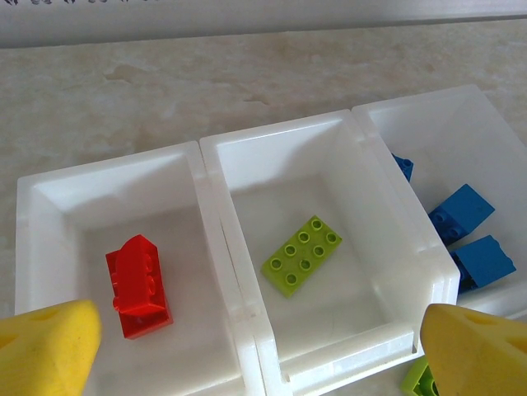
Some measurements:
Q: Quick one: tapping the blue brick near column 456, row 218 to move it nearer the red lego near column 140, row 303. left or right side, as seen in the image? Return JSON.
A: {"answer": "right"}
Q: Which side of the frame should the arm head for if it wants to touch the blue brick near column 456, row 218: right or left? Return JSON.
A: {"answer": "right"}
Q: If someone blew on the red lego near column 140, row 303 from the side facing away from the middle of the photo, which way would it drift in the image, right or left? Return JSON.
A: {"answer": "right"}
